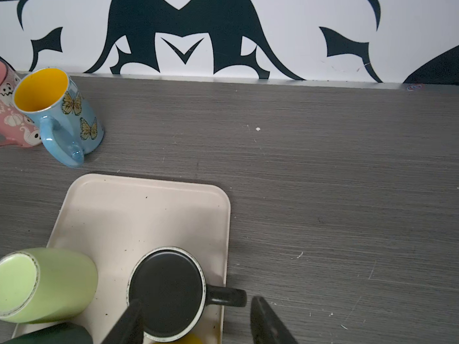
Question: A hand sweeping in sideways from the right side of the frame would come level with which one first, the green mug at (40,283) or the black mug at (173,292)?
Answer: the black mug

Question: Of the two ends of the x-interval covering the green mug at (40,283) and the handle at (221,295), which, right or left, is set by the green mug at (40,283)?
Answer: left

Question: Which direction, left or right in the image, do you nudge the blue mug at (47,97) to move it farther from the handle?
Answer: left

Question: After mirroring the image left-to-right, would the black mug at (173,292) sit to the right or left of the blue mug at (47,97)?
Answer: left

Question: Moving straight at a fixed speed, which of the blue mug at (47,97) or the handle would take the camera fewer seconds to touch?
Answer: the handle

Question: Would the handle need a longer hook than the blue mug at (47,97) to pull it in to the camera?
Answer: no

